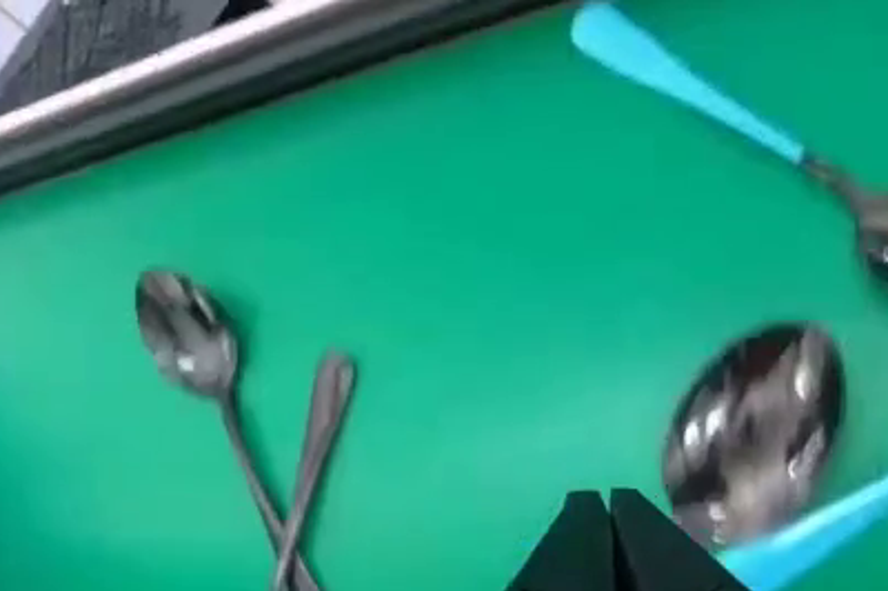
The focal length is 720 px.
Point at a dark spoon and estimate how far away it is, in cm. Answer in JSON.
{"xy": [758, 421], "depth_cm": 19.8}
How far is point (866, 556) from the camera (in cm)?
20.2
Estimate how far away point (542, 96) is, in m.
0.261
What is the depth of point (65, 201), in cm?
35.8
